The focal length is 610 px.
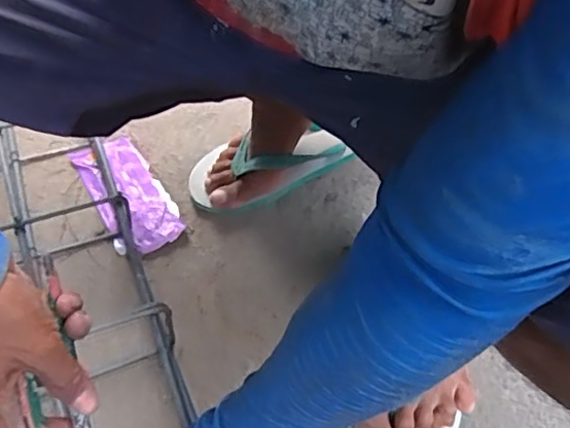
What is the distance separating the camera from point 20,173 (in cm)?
79.2

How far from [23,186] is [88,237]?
0.409ft

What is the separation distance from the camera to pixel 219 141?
821 mm

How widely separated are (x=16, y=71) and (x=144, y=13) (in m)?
0.116

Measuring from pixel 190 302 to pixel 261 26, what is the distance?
0.398 m

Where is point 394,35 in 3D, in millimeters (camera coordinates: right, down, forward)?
(51, -83, 283)

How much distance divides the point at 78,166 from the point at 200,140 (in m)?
0.164

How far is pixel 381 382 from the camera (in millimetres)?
296

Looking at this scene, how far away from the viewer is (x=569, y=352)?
0.920 feet

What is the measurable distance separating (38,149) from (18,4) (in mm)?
395

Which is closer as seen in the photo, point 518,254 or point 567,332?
point 518,254

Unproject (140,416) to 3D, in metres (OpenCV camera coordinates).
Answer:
(-0.145, 0.202, 0.606)

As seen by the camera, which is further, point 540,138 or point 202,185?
point 202,185

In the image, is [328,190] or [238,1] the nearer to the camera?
[238,1]

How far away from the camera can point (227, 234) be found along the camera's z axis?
0.741m

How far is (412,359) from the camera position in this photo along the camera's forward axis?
0.913 feet

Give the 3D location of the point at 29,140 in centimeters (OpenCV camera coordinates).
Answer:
(-35.6, -10.2, 84.3)

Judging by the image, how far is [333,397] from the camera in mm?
318

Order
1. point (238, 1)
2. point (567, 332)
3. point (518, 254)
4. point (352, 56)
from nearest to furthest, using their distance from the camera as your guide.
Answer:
point (518, 254) → point (567, 332) → point (352, 56) → point (238, 1)

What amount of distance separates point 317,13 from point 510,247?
149 millimetres

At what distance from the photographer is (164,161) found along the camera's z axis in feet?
2.689

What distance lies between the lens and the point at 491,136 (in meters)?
0.215

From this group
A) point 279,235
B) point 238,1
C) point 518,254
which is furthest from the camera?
point 279,235
